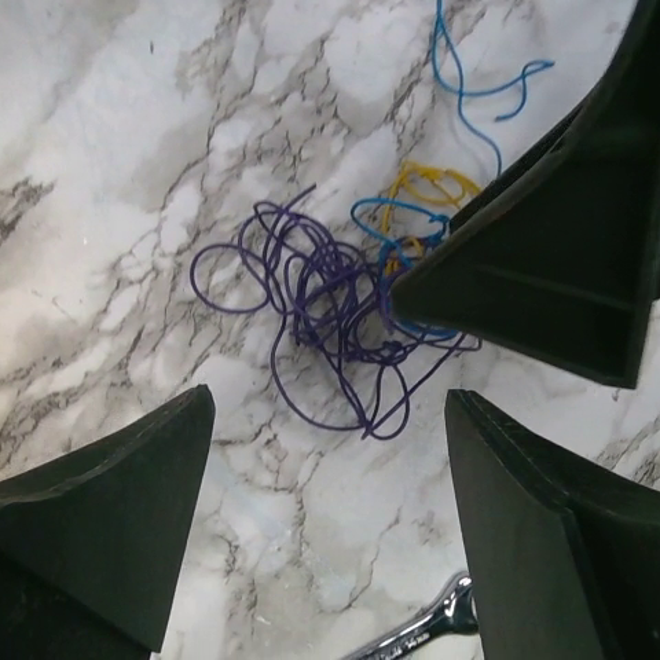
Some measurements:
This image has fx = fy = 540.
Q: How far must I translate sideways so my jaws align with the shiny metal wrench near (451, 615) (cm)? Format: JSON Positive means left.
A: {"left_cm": -5.3}
